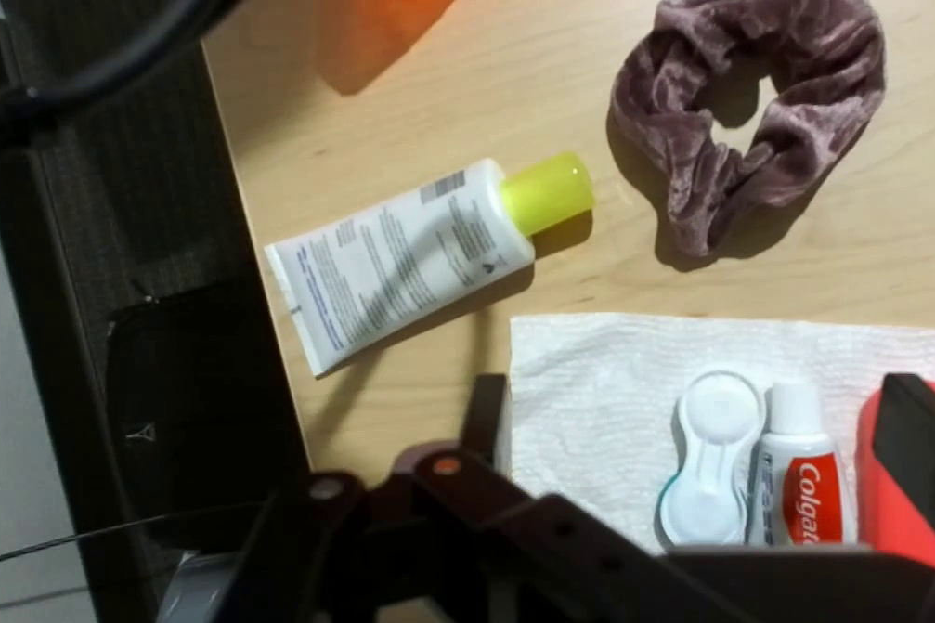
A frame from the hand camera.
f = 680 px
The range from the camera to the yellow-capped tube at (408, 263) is 24.0 centimeters.
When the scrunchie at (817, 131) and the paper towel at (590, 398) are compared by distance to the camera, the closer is the scrunchie.
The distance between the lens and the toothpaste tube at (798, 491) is 23.2 centimeters.
